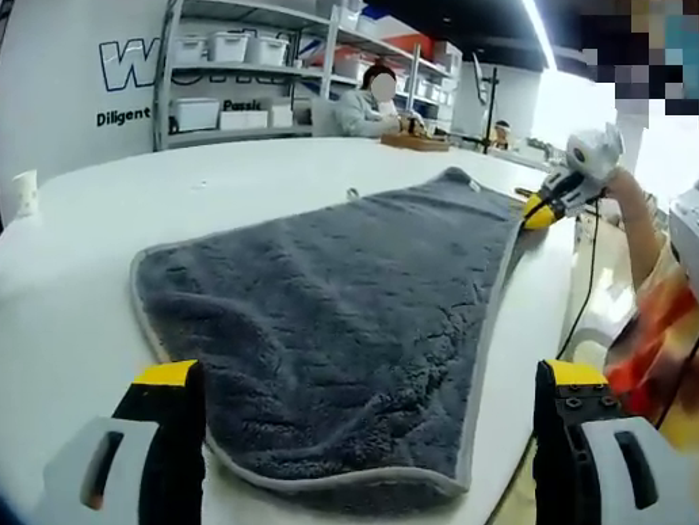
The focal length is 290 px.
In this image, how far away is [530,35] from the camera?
9.454ft

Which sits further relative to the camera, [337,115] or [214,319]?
[337,115]

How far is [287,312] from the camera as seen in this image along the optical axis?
0.666 ft

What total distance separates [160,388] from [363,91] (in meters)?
2.05

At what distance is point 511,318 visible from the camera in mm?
222

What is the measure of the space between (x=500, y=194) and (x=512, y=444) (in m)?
0.64

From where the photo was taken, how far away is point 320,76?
7.689 ft

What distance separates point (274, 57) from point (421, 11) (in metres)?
2.88

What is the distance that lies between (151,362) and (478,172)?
1.05 metres

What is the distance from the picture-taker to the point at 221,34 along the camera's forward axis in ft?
4.82

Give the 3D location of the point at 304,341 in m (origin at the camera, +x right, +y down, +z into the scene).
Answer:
(-0.030, 0.051, 0.181)

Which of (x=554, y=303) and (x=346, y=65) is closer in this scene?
(x=554, y=303)

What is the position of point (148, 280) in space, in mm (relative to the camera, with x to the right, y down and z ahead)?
(-177, 19, 206)

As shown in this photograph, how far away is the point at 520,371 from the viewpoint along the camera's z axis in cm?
16.9

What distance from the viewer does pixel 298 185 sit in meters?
0.51

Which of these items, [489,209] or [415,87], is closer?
[489,209]

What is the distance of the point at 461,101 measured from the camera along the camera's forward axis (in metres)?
4.57
